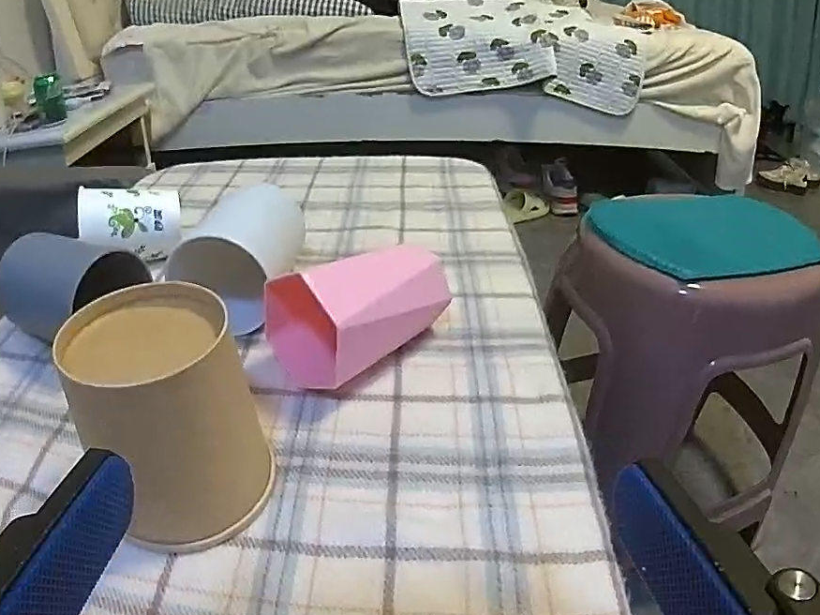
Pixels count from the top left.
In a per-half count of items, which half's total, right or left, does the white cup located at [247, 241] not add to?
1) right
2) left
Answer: 1
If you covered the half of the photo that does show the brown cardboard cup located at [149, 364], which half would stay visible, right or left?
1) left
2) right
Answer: 2
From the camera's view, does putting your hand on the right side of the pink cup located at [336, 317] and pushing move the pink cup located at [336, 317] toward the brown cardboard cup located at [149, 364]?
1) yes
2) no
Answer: 1
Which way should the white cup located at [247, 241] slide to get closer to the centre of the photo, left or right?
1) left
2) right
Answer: 2
